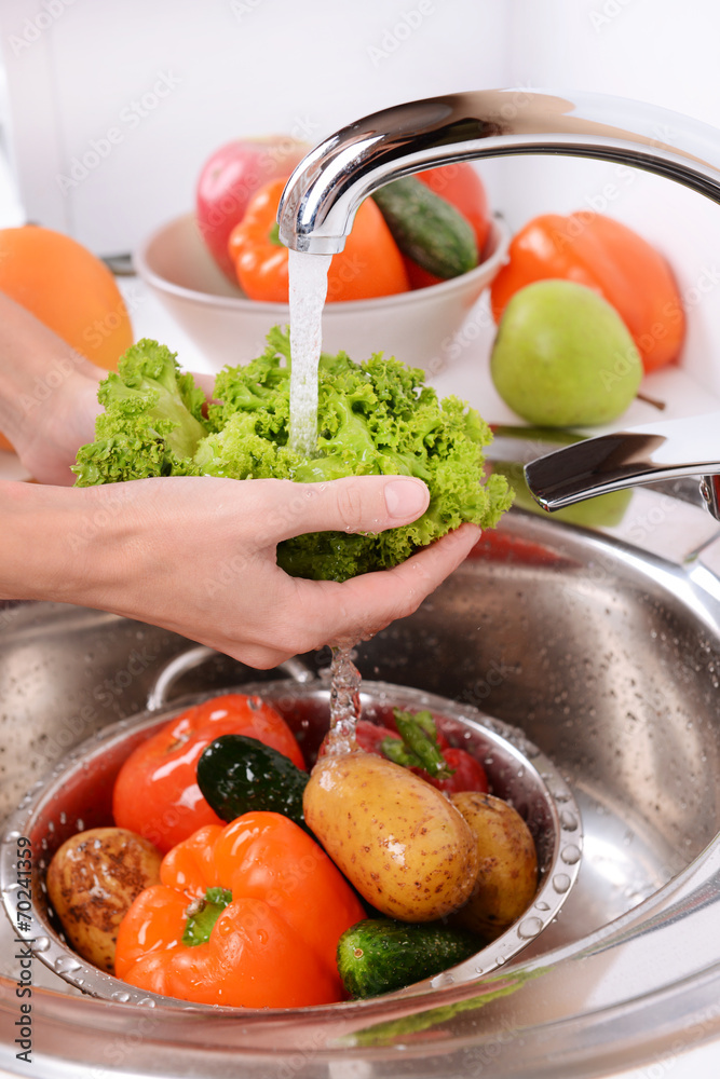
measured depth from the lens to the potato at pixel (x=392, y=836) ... 570 millimetres
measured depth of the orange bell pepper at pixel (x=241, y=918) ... 566 millimetres
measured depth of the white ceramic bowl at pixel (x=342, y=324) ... 788 millimetres
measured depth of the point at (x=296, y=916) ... 577 millimetres
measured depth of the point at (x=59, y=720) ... 731 millimetres
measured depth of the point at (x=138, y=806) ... 649 millimetres
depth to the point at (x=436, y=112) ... 500 millimetres
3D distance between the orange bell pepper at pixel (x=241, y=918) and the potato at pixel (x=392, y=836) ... 65 millimetres
